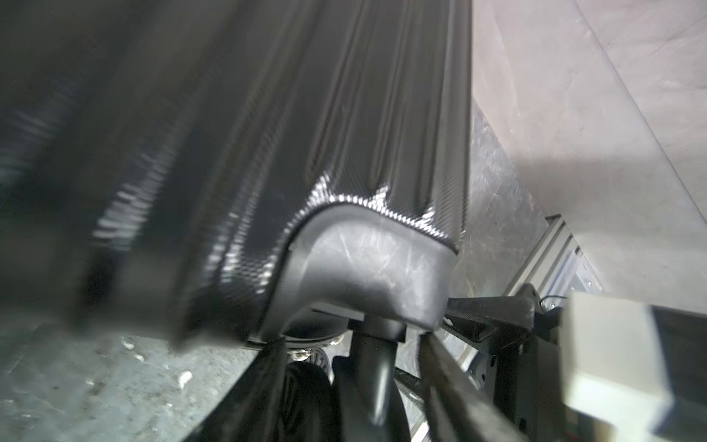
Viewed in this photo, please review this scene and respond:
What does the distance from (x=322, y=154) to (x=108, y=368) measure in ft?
0.830

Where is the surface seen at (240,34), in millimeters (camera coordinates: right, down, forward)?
(-41, -61, 89)

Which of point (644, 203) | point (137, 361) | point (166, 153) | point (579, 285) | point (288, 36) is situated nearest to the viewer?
point (166, 153)

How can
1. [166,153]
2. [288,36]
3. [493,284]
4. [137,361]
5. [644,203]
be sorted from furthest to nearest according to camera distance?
[644,203]
[493,284]
[137,361]
[288,36]
[166,153]

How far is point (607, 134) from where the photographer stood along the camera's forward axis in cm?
43.5

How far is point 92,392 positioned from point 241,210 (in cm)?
24.0

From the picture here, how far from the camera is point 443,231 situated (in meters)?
0.087

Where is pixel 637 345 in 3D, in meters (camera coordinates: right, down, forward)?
(0.086, 0.038, 0.075)

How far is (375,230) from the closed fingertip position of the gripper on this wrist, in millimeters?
48

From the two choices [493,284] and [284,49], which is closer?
[284,49]

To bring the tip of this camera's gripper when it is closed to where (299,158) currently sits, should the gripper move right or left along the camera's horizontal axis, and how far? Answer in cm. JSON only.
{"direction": "left", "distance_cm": 1.7}

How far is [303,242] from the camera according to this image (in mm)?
72

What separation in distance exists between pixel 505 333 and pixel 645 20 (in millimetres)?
507

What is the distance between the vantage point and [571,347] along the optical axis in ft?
0.274

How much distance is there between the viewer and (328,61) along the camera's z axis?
9.2 centimetres

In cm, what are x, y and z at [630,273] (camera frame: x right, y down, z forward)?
(57.4, 11.6, 50.9)

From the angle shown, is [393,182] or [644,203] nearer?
[393,182]

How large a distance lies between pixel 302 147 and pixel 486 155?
0.519m

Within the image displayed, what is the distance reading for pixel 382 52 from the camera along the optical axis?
3.90 inches

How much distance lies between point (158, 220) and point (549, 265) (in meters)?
0.607

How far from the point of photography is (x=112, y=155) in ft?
0.225

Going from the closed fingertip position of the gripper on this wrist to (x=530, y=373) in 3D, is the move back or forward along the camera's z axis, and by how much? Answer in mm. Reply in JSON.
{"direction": "forward", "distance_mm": 35}

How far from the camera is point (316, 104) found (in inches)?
3.40

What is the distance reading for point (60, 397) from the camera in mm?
180

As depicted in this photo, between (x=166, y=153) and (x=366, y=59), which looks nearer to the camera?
(x=166, y=153)

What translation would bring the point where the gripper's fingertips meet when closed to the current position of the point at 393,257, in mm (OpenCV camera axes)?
(13, -37, -14)

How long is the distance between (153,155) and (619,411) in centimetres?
15.7
